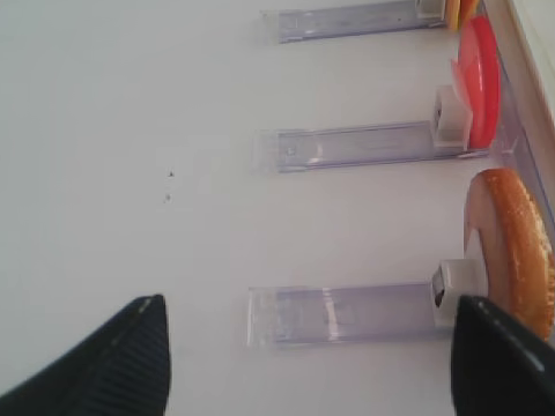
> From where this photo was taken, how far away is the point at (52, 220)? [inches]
15.7in
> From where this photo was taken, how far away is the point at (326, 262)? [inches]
13.8in
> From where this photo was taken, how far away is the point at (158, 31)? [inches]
19.7in
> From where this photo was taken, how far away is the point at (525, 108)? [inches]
15.4in
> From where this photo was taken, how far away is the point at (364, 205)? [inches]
14.5in
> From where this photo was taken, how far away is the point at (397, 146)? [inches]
15.4in
